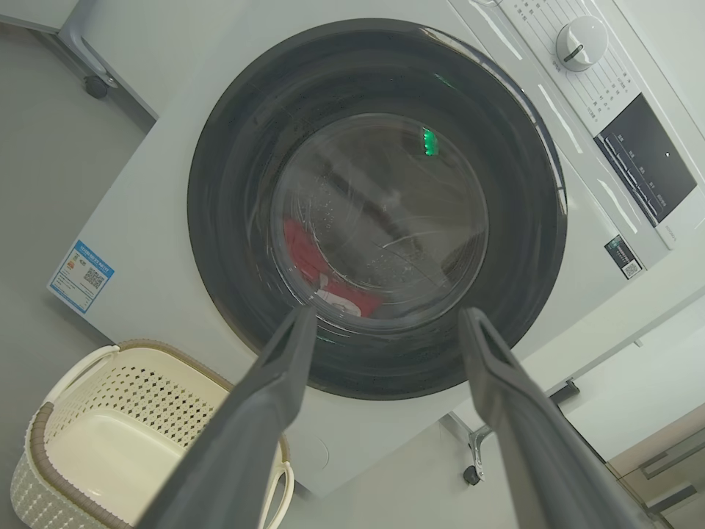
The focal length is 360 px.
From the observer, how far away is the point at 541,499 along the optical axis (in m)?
0.056

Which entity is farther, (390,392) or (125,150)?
(125,150)

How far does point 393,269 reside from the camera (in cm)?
54.2

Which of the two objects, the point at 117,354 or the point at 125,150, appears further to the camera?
the point at 125,150

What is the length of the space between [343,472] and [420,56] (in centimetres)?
64.9

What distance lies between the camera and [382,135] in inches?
18.60

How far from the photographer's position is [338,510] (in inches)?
27.61

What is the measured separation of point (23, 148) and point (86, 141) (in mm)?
185

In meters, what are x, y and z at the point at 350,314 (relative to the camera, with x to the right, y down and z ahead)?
(-0.001, 0.076, 0.546)

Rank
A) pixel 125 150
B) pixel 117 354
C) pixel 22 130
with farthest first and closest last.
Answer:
pixel 125 150, pixel 22 130, pixel 117 354

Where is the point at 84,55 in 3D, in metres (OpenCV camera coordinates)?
(-0.780, -0.610, 1.123)

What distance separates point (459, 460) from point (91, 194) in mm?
1309

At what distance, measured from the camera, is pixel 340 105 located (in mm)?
448

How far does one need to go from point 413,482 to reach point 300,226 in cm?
79.1

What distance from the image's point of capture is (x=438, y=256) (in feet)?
1.682

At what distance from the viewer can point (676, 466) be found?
9.617 ft

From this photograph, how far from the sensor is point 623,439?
116.55 inches

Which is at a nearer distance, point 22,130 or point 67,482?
point 67,482

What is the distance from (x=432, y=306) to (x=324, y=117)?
0.296 m

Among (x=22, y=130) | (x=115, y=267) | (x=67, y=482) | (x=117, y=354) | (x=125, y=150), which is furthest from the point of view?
(x=125, y=150)

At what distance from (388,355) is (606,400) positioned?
3447 millimetres

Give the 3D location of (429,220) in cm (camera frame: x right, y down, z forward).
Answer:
(11.0, -6.2, 50.3)

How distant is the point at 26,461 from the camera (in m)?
0.351
